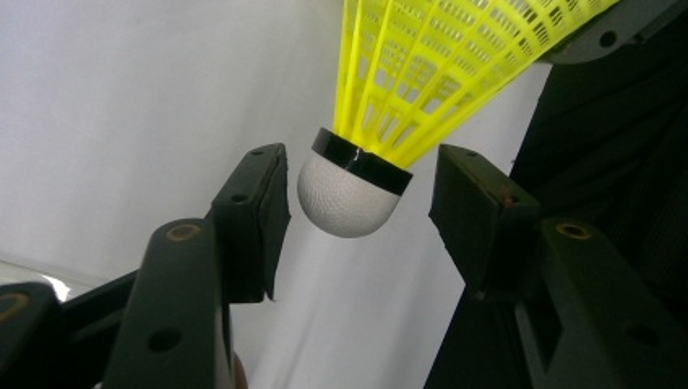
Input: Which one is more distant from the lens: the spot at (5,185) or the white cork at (349,190)?
(A) the white cork at (349,190)
(B) the spot at (5,185)
Output: (B)
Input: Which one is more distant from the lens: the spot at (453,28) or the spot at (189,64)?
(A) the spot at (453,28)
(B) the spot at (189,64)
Output: (B)
Input: Which one is more distant from the lens: the spot at (239,362) or the spot at (463,167)?
(A) the spot at (239,362)
(B) the spot at (463,167)
Output: (A)
Input: Which one is more distant from the lens: the spot at (645,162) or the spot at (320,149)?
(A) the spot at (645,162)
(B) the spot at (320,149)
Output: (A)
Input: So how far is the spot at (463,167) from the white cork at (349,190)?
(A) 2.0in
(B) 5.5in
(C) 1.2in
(D) 3.3in
Output: (C)
